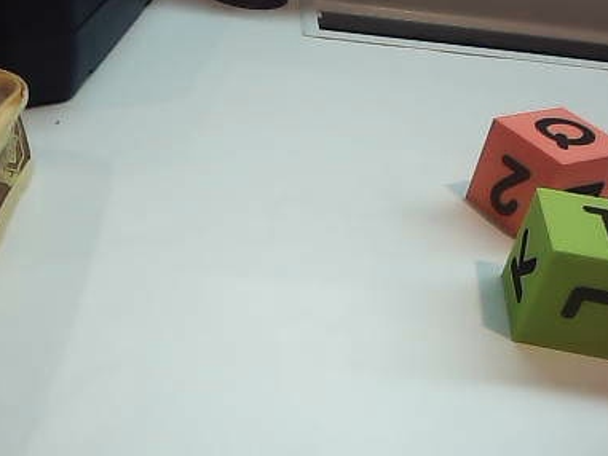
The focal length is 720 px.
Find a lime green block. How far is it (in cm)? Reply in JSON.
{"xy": [591, 268], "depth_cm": 29.1}
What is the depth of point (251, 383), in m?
0.281
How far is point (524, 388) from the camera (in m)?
0.296
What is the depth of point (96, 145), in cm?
41.1
